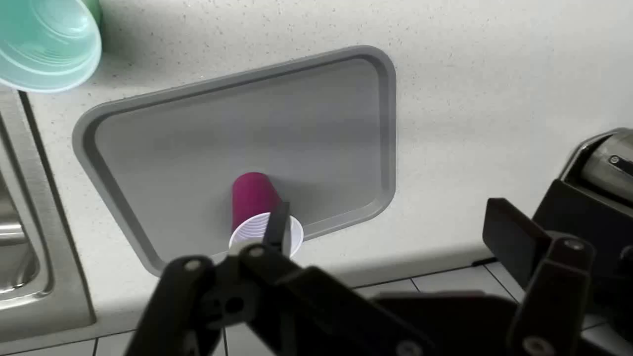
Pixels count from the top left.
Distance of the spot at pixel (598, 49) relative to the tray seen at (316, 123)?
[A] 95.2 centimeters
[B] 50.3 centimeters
[B]

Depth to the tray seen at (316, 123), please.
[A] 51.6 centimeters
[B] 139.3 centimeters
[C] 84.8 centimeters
[A]

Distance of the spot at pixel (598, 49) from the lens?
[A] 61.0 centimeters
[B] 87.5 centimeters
[A]

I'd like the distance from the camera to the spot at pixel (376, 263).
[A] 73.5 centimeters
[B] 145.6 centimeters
[A]

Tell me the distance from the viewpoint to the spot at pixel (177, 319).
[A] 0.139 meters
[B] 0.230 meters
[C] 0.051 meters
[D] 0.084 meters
[D]

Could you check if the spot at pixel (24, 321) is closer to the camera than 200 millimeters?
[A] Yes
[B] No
[B]

